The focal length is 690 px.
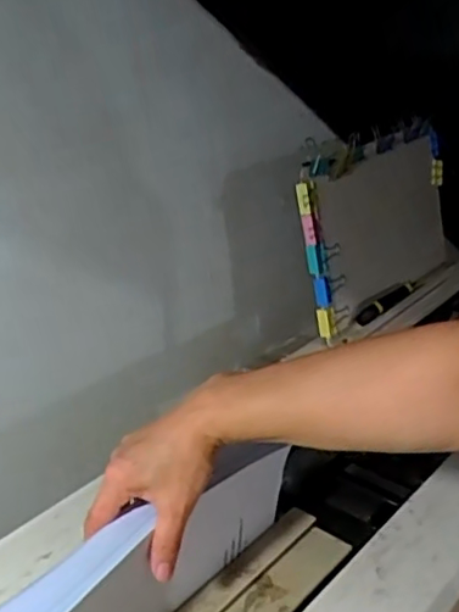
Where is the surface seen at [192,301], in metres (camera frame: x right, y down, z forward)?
(-0.068, -0.007, 1.287)

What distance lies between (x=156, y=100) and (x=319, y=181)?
11.20 inches

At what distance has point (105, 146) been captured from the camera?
1082 millimetres

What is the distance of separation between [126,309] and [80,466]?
29.3cm

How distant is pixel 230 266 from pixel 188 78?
36.7cm

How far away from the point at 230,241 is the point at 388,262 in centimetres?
32.3

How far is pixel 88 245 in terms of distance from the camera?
1186 mm

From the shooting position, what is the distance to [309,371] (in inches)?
18.54

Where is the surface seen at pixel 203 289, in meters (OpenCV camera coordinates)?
(-0.048, -0.030, 1.297)

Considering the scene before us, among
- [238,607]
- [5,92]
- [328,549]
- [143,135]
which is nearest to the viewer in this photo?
[238,607]

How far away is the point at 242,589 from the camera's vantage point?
577 mm

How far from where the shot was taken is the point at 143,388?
1196 millimetres

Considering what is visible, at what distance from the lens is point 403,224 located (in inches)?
44.75

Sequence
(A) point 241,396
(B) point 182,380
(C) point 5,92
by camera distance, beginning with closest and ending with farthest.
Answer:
(A) point 241,396
(C) point 5,92
(B) point 182,380

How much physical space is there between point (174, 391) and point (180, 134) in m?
0.442

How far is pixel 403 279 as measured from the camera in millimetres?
1128

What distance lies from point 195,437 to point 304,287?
93.9 centimetres

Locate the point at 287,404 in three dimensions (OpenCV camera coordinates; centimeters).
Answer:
(3.9, 6.6, 46.7)

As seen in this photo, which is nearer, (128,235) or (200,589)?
(200,589)

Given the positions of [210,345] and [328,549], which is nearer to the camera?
[328,549]

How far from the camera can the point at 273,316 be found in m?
1.342

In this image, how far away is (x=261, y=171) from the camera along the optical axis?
1.278m
